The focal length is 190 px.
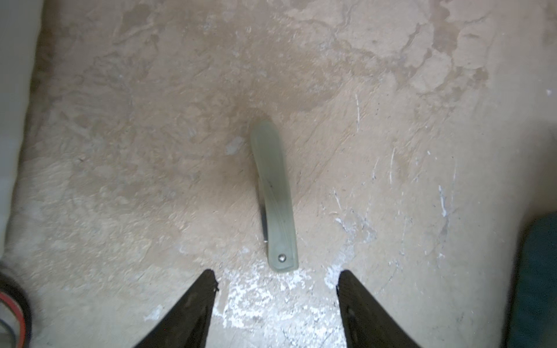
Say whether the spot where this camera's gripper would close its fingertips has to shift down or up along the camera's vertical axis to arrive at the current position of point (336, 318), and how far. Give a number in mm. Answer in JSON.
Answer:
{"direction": "down", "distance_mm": 57}

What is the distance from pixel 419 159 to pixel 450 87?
6.6 centimetres

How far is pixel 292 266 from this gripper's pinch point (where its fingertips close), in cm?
5.2

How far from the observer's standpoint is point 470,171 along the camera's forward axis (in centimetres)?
17.1

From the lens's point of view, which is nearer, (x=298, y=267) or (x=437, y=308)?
(x=298, y=267)

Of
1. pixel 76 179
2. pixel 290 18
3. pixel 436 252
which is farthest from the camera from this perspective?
pixel 436 252

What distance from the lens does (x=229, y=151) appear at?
0.449ft

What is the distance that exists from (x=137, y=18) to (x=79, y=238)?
136mm

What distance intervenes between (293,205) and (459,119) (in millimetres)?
162

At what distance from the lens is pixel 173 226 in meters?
0.131

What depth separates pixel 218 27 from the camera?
134 mm

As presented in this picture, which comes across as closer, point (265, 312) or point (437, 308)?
point (265, 312)

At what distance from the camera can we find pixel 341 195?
15.1 centimetres

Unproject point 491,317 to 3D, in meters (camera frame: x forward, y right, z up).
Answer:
(0.176, 0.194, -0.124)

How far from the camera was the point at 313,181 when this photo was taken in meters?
0.147

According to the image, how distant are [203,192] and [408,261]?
171mm

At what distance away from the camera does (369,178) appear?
6.09 inches

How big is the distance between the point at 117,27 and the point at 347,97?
162 mm

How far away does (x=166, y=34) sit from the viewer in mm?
129

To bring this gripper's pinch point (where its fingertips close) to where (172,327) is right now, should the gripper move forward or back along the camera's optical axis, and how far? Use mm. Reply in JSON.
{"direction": "back", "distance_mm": 34}

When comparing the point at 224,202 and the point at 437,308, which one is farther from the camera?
the point at 437,308

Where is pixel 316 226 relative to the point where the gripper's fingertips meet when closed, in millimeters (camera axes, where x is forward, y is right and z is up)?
(53, 30, 12)

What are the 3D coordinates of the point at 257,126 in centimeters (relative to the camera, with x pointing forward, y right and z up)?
(14.0, -1.4, 3.0)

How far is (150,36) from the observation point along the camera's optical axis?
0.418 feet

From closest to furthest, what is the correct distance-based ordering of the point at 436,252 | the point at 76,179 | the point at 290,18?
1. the point at 76,179
2. the point at 290,18
3. the point at 436,252

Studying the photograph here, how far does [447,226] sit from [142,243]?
0.239m

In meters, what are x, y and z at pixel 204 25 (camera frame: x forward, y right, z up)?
(0.133, -0.049, 0.093)
